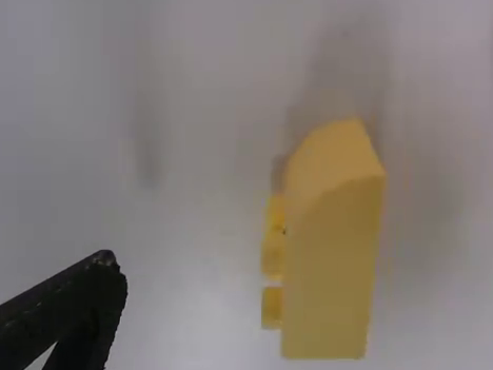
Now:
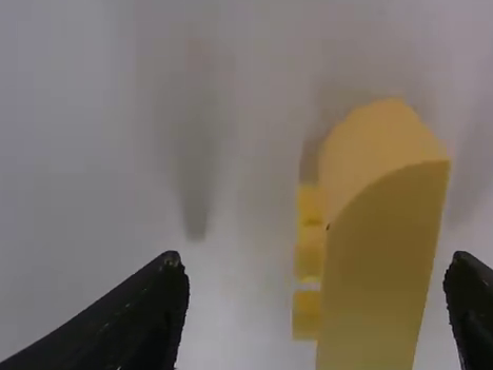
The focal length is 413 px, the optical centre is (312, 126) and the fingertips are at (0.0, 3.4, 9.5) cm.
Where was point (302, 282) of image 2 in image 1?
[270, 279]
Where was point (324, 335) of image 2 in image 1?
[288, 326]
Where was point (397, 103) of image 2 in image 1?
[352, 125]
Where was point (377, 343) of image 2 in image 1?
[333, 329]
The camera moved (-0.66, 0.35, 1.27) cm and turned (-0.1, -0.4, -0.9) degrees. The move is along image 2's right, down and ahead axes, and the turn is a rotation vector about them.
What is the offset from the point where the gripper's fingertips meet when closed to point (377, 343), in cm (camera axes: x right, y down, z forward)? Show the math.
Match in image 1: (333, 329)
Lens distortion: small
With the camera's turn undone = (333, 329) rotated by (0.1, 0.4, 0.9) degrees = (333, 329)
Disparity in x = 333 - 377 = -44 px
Pixels from centre = 333 - 312 = 21 px
Depth = (focal length * move right - pixels from centre * move ahead) / disparity = (413 * (-0.66) - 21 * 1.27) / (-44) = (-272.58 - 26.67) / (-44) = -299.25 / (-44) = 6.8 cm
Right of the camera = (x - centre x) * depth / focal length = (377 - 312) * 6.8 / 413 = 1.1 cm
Down from the camera = (y - centre y) * depth / focal length = (343 - 126) * 6.8 / 413 = 3.6 cm
Offset = (right, down, depth) - fingertips = (1.1, 3.6, 6.8) - (0.0, 3.4, 9.5) = (1.1, 0.2, -2.7) cm
Would closing now pinch that exact spot? maybe
